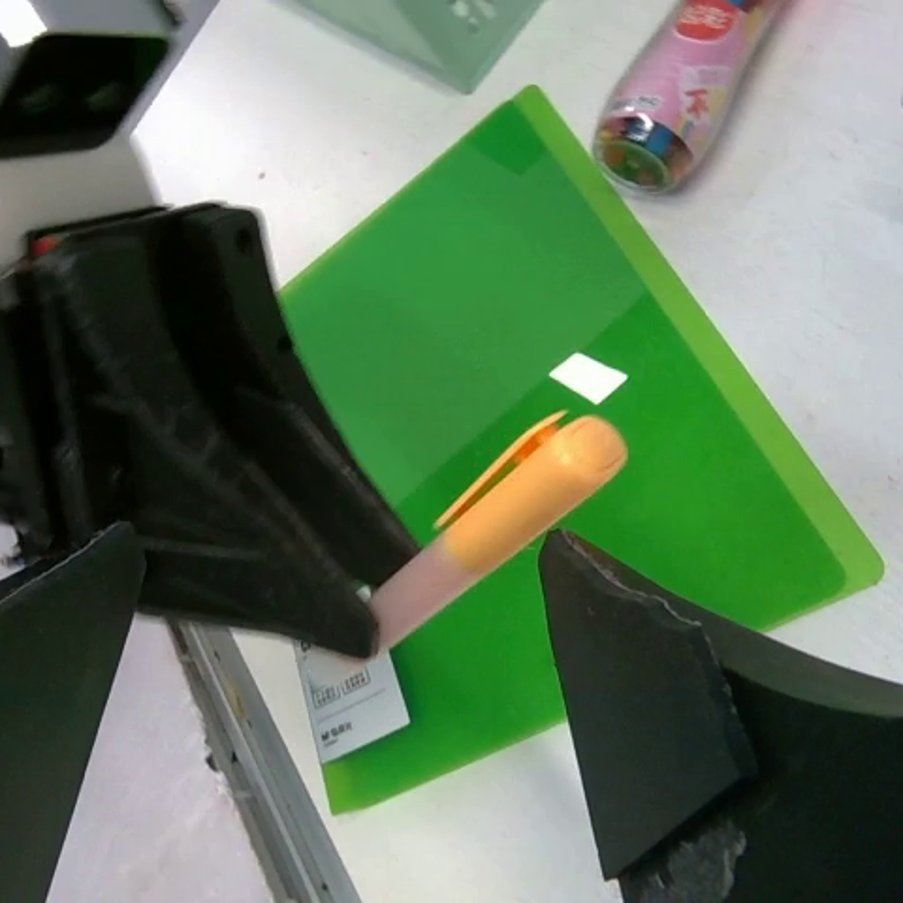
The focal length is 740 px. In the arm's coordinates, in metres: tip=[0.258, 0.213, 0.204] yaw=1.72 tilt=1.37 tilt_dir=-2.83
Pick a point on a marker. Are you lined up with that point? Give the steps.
Marker: at (512, 505)
Where the gripper would land if lowered straight down: (643, 666)
Gap right in the image ≈ 0.029 m (measured parallel to the ground, though from here the point appears left of the landing spot)
Gap up in the image ≈ 0.009 m
Image right, in the arm's axes = (cos(yaw), sin(yaw)) = (cos(1.72), sin(1.72)) = (-0.149, 0.989)
Image up, in the arm's axes = (-sin(yaw), cos(yaw)) = (-0.989, -0.149)
Move = gap right · image right + gap up · image up = 0.029 · (-0.149, 0.989) + 0.009 · (-0.989, -0.149) = (-0.013, 0.027) m
New position = tip + move = (0.258, 0.213) + (-0.013, 0.027) = (0.245, 0.240) m
Length of the move = √((-0.013)² + 0.027²) = 0.030 m
Lined up (within 0.02 m)? 0.030 ≥ 0.02, so no
